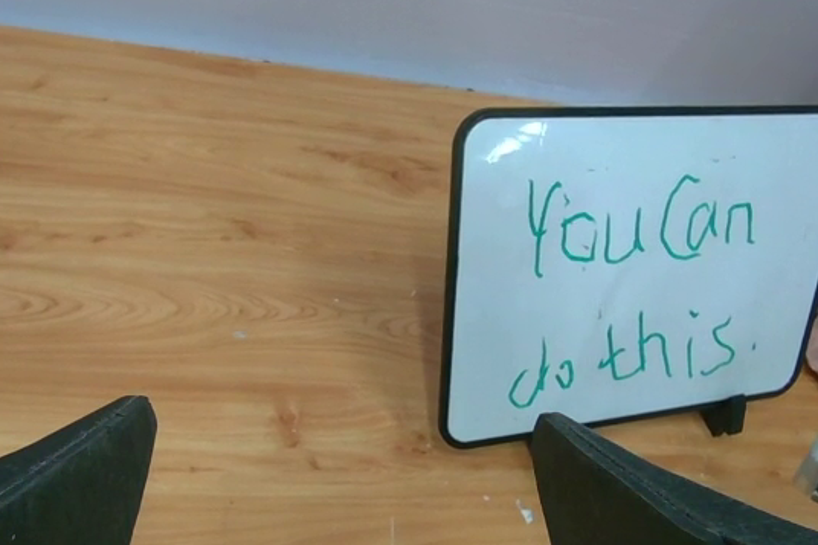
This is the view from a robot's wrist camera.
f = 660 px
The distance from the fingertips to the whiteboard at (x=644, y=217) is 33 cm.
